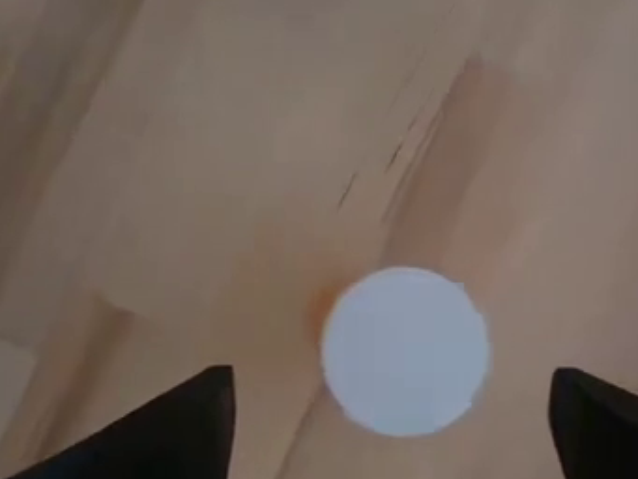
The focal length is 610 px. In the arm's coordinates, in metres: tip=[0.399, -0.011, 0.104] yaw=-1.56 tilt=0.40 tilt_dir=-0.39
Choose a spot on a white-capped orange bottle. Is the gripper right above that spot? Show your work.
White-capped orange bottle: at (401, 350)
Where the gripper would land: (358, 373)
Offset right in the image ~ 0.012 m
Offset up in the image ~ 0.006 m
Image right, in the arm's axes = (cos(yaw), sin(yaw)) = (cos(-1.56), sin(-1.56)) = (0.011, -1.000)
Image up, in the arm's axes = (-sin(yaw), cos(yaw)) = (1.000, 0.011)
Move = offset right * image right + offset up * image up = 0.012 * (0.011, -1.000) + 0.006 * (1.000, 0.011) = (0.006, -0.012) m
Target = tip + move = (0.399, -0.011) + (0.006, -0.012) = (0.405, -0.023) m
Distance to move = sqrt(0.006**2 + (-0.012)**2) = 0.013 m
Lined up (within 0.02 m)? 0.013 < 0.02, so yes
